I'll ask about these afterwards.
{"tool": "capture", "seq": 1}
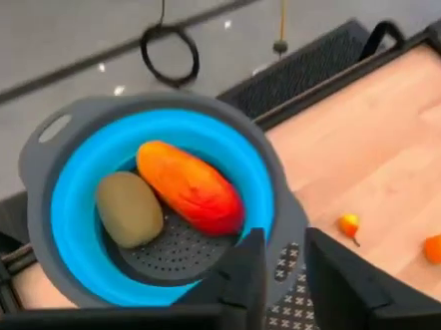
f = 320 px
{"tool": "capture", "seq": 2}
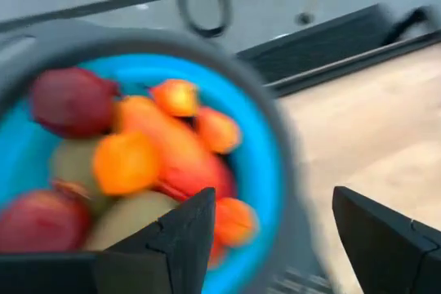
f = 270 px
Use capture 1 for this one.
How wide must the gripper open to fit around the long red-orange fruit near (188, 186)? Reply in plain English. From the image, the width of the long red-orange fruit near (188, 186) is estimated at 0.052 metres.
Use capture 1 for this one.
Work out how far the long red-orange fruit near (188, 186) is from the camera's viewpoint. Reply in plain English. From the look of it, the long red-orange fruit near (188, 186) is 0.284 metres from the camera.
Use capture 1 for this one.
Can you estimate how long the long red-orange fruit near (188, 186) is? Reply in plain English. Along its longest axis, the long red-orange fruit near (188, 186) measures 0.120 metres.
